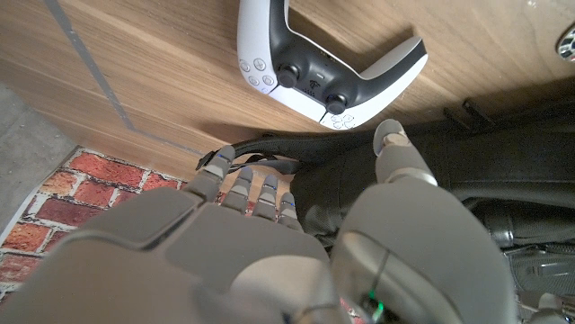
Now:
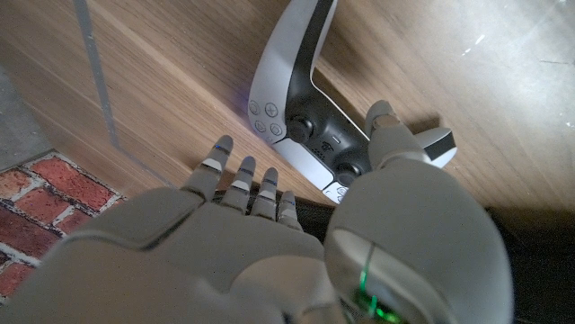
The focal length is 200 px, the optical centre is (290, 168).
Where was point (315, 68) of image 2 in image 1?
[290, 8]
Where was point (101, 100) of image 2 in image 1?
[103, 90]
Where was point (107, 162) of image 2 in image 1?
[128, 145]
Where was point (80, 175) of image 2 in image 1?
[110, 162]
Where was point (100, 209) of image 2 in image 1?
[139, 185]
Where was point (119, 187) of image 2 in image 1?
[147, 163]
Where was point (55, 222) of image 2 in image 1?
[110, 204]
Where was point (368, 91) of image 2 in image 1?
[343, 17]
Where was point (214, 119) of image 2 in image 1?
[210, 81]
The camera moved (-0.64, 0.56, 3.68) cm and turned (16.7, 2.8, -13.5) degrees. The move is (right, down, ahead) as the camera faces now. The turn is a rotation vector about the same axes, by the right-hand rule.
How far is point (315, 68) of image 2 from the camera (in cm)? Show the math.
Match in image 1: (290, 8)
Lens distortion: small, but non-square pixels can throw off triangulation
Estimated depth ≈ 16.6 cm
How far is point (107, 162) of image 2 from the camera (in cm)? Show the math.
Match in image 1: (128, 145)
Lens distortion: small
Without the rotation = (128, 145) rotated by (-16.7, -2.8, 13.5) degrees = (118, 164)
Parallax in x = 118 - 107 = 11 px
Pixels from centre = 118 - 290 = -172 px
Depth = (focal length × move right - pixels from centre × move ahead) / parallax = (200 × (-0.64) - (-172) × 3.68) / 11 = (-128 - (-632.96)) / 11 = 504.96 / 11 = 45.9 cm
